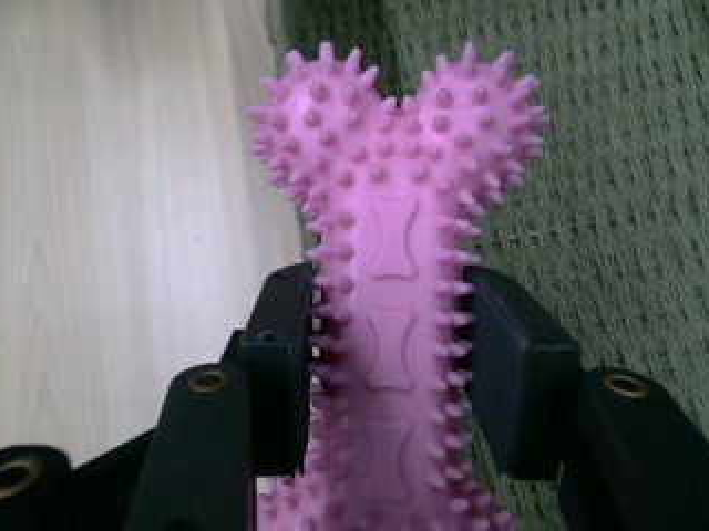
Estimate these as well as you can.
How far from the camera would you say the surface at 422,388 is?
Answer: Approximately 7.9 cm.
The surface at 291,352 vs the surface at 333,27, which is nearer the lens?
Answer: The surface at 291,352.
What's the camera's distance to the surface at 140,136?
Answer: Approximately 29.7 cm.
Tell me the distance from the viewpoint to the surface at 603,498.
Answer: Approximately 6.0 cm.
